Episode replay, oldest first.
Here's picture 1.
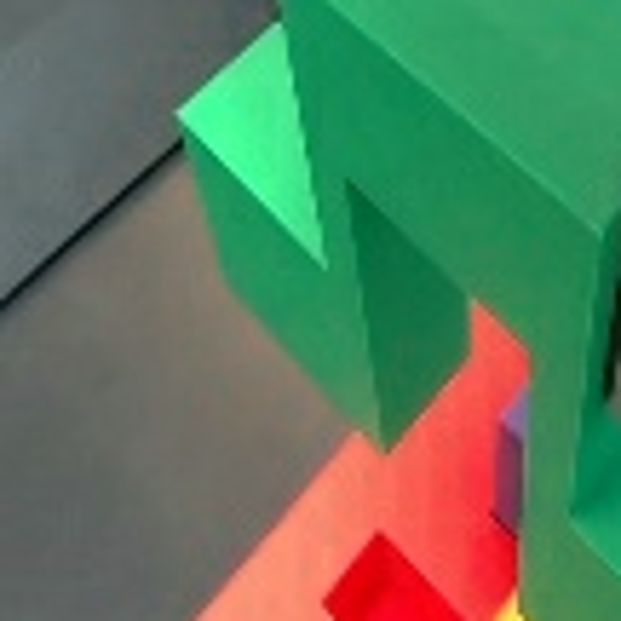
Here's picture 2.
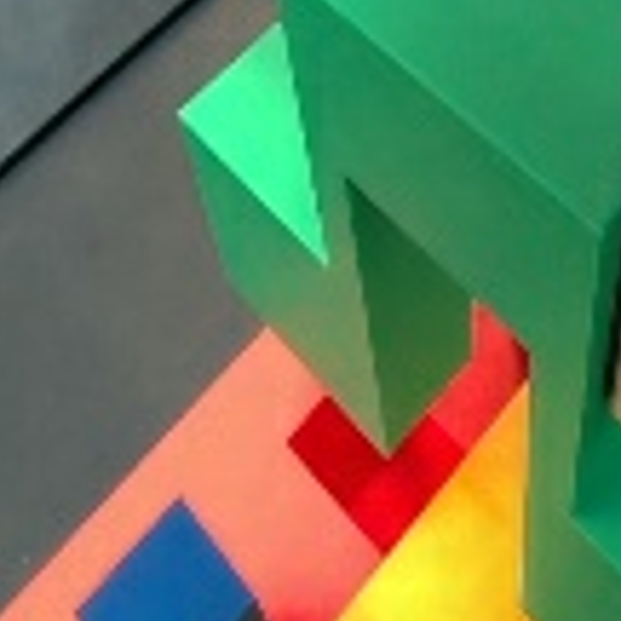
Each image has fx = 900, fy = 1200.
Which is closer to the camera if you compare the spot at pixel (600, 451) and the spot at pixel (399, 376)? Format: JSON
{"estimate": "spot at pixel (600, 451)"}
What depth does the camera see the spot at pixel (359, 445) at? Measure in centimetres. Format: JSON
{"estimate_cm": 30.9}
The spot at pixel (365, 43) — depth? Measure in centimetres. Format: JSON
{"estimate_cm": 13.2}
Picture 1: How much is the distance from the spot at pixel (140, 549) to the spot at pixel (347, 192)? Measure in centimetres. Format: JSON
{"estimate_cm": 30.8}
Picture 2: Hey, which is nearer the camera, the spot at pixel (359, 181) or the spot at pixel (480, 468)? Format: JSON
{"estimate": "spot at pixel (359, 181)"}
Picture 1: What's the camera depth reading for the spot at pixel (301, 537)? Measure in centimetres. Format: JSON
{"estimate_cm": 36.9}
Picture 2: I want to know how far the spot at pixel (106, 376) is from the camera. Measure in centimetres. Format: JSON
{"estimate_cm": 38.7}
